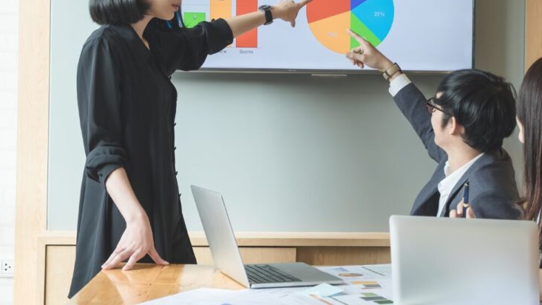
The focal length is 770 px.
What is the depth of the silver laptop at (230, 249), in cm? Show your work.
Opposite edges: (192, 185), (334, 284)
Physical span ≈ 42.2 cm
Span in pixels = √((334 - 192)² + (284 - 185)²) = 173 px
Depth = focal length · physical span / span in pixels = 770 · 42.2 / 173 = 187.8 cm
